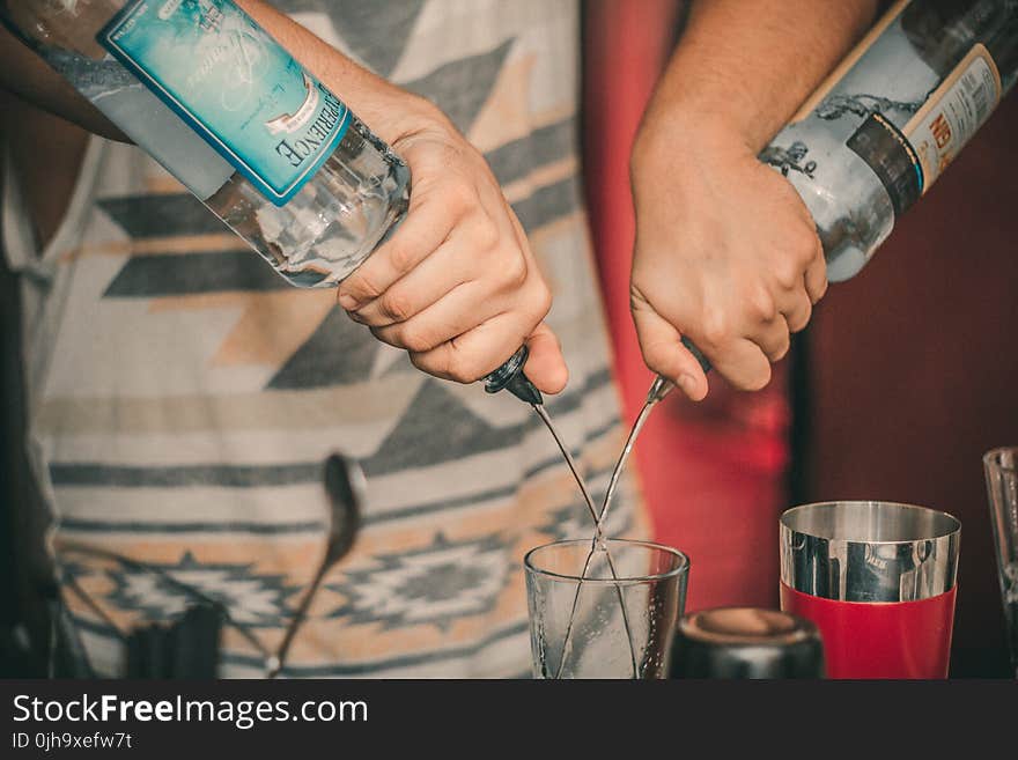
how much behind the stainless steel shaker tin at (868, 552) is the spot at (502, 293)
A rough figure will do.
130 mm
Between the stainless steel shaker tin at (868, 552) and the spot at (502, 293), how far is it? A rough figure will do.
262 mm
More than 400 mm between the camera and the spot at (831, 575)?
Yes
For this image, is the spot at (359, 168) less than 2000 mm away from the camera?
Yes
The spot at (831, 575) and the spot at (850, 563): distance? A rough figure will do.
12 mm
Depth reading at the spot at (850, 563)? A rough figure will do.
758 mm
